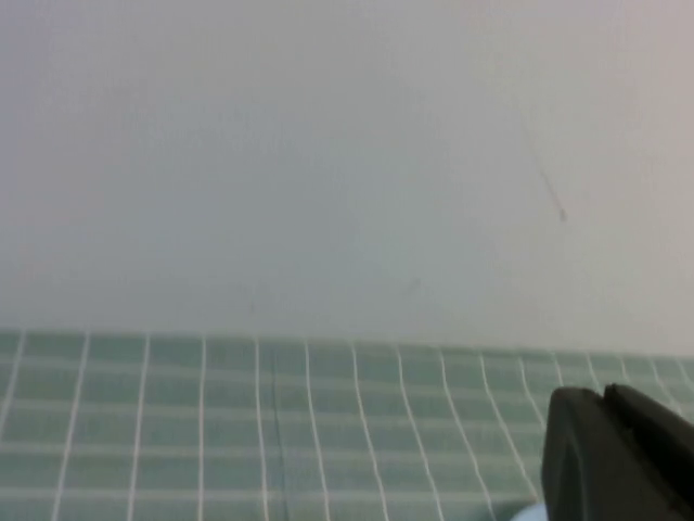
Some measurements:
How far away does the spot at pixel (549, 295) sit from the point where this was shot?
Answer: approx. 71.0 cm
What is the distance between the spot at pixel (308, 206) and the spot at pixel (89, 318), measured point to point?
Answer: approx. 23.4 cm
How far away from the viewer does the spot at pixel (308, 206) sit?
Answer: approx. 58.3 cm
